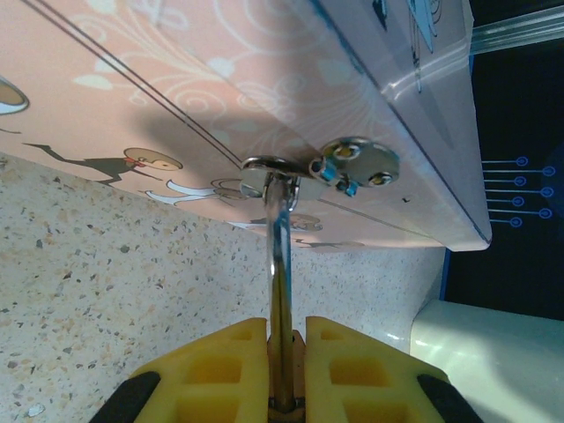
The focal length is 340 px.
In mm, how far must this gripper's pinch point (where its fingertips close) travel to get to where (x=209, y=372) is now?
27

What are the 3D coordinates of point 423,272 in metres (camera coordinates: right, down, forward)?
(0.198, 0.086, 0.477)

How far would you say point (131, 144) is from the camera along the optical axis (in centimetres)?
7.7

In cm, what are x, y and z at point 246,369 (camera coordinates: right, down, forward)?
(-0.7, 3.0, 6.4)

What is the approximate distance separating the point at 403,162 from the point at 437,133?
0.077 ft

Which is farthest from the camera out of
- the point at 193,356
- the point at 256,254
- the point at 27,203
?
the point at 256,254

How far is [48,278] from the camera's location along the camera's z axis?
0.396 feet

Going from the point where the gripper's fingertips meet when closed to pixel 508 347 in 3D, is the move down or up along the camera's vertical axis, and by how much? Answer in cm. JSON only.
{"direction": "down", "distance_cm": 12.2}

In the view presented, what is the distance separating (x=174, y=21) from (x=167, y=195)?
0.085 metres

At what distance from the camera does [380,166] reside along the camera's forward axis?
6.9 cm

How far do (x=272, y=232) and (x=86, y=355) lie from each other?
0.109 metres

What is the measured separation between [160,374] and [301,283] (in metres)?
0.187

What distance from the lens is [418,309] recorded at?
0.469m

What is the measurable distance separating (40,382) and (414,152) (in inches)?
5.66

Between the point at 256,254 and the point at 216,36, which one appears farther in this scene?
the point at 256,254

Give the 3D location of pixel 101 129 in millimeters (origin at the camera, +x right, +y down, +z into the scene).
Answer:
(-38, -17, 71)

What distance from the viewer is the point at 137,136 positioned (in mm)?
72

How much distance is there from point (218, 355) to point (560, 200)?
0.677 metres

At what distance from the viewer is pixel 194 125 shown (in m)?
0.063

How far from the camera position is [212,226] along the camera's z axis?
0.178m

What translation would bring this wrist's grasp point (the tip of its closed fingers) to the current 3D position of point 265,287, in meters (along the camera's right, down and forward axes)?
(-0.011, 0.014, 0.121)

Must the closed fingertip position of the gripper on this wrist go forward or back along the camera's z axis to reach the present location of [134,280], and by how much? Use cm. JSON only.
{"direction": "forward", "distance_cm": 5.3}

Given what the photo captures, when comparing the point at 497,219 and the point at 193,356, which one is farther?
the point at 497,219

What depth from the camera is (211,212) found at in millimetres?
139

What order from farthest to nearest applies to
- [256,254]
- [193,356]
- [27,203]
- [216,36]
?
1. [256,254]
2. [27,203]
3. [193,356]
4. [216,36]

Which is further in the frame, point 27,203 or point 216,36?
point 27,203

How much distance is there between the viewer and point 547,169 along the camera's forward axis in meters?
0.577
